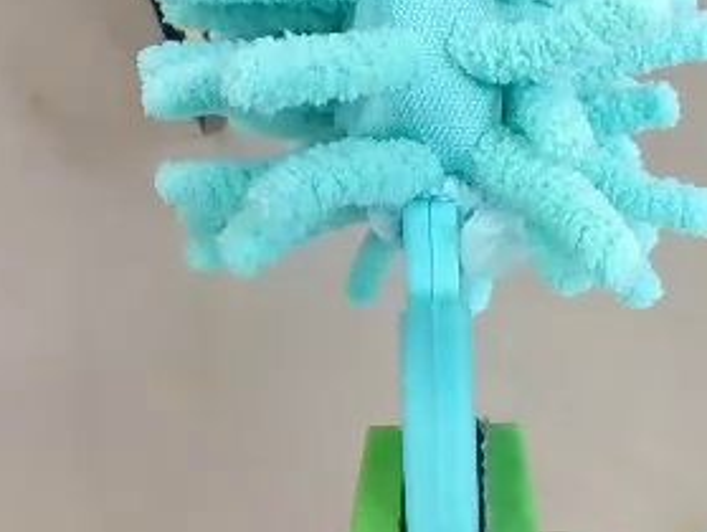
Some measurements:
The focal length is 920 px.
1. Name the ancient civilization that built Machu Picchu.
The Inca
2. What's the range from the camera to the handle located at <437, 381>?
Approx. 118 millimetres
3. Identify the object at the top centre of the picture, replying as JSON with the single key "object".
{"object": "duster"}
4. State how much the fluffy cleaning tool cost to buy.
The photo can't show what it cost, so I can't tell.
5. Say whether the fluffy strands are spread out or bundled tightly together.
The fluffy strands are spread out to the sides.
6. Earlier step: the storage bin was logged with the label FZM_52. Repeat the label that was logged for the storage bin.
The storage bin was logged with the label FZM_52.
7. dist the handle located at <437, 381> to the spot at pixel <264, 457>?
Approx. 439 millimetres
